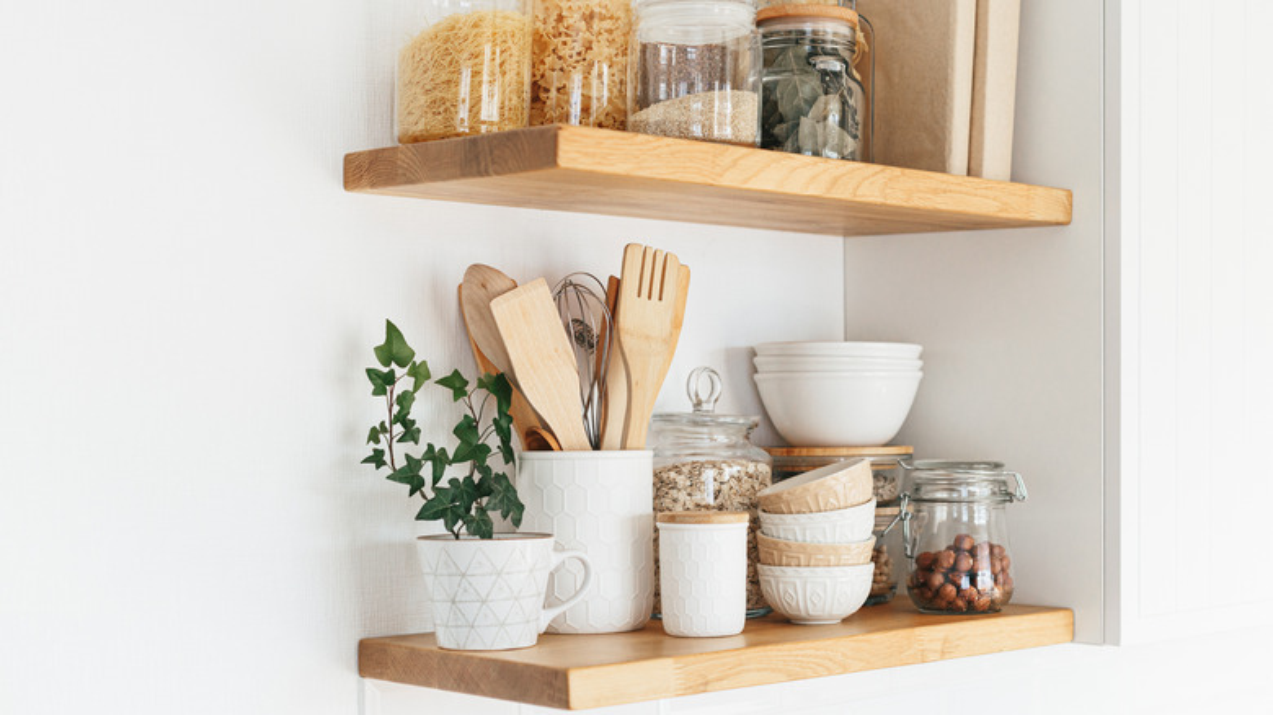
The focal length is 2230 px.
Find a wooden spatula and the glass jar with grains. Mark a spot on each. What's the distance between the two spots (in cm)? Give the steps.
Wooden spatula: at (645, 330), depth: about 195.5 cm
Glass jar with grains: at (710, 466), depth: about 198.7 cm
Gap in the image plane: about 13.4 cm
Depth gap = 198.7 - 195.5 = 3.2 cm
Distance = sqrt(gap in the image plane^2 + depth gap^2) = sqrt(13.4^2 + 3.2^2) = 13.8 cm
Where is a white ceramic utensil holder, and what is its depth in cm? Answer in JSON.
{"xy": [598, 531], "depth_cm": 189.4}
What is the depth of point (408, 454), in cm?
187.2
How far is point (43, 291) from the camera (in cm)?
171.2
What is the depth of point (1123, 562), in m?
2.08
